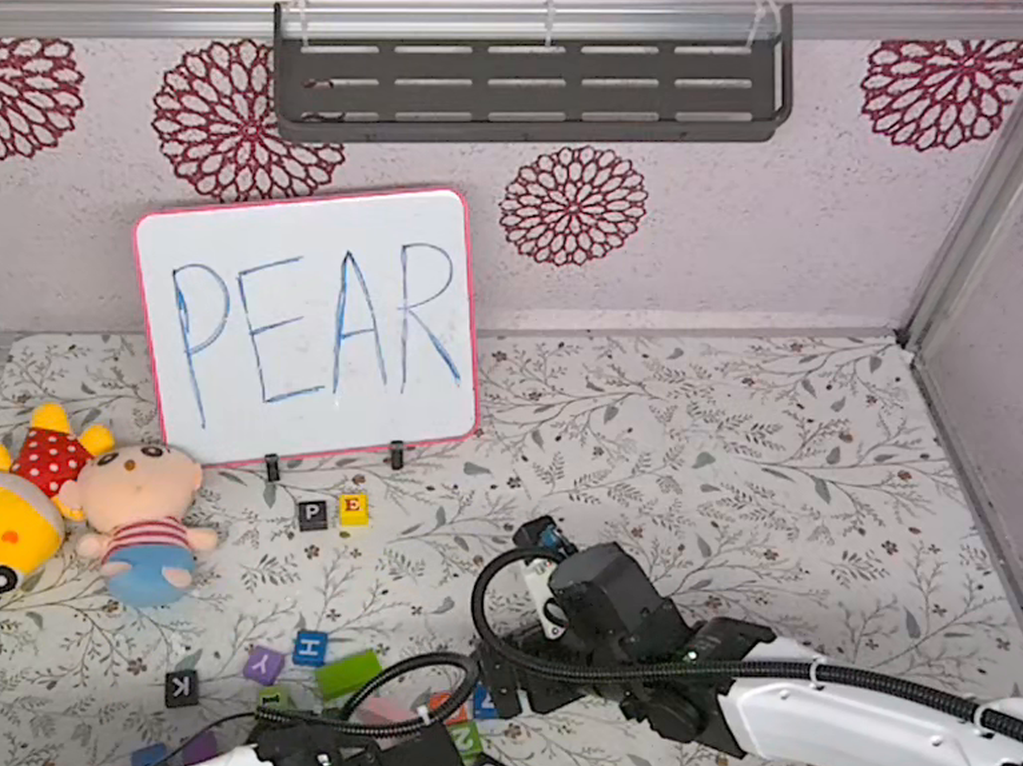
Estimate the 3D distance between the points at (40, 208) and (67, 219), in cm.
3.0
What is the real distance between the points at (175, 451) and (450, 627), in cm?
33.8
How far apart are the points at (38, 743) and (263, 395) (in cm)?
40.5
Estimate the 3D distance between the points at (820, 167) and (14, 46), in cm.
86.3
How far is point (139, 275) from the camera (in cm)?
102.3
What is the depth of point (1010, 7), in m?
0.96
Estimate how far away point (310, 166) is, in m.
1.10
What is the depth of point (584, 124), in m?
0.95
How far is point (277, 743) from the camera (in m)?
0.58
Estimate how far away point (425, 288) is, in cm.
106.1
